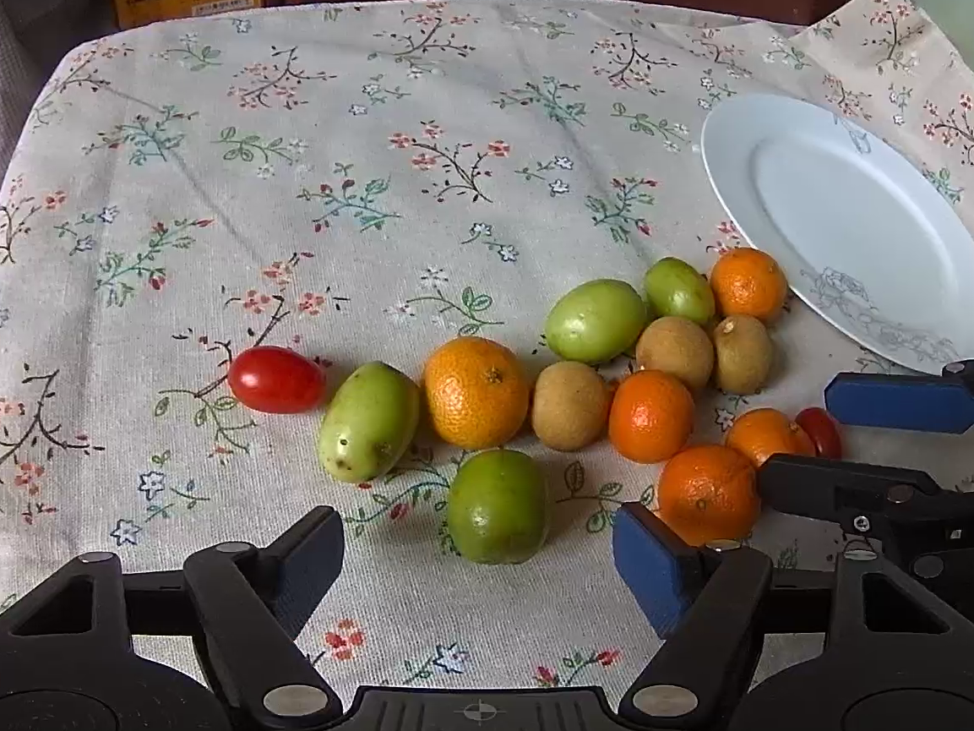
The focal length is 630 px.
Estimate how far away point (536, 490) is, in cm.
16.9
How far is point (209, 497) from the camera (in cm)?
17.4
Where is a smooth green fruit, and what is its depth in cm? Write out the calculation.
Position in the image: (498, 504)
Edges: (497, 449), (497, 564)
Apparent size = 564 - 449 = 115 px
Real size ~ 3.2 cm
Depth = focal length * real size / apparent size = 630 * 3.2 / 115 = 17.5 cm
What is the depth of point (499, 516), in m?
0.163
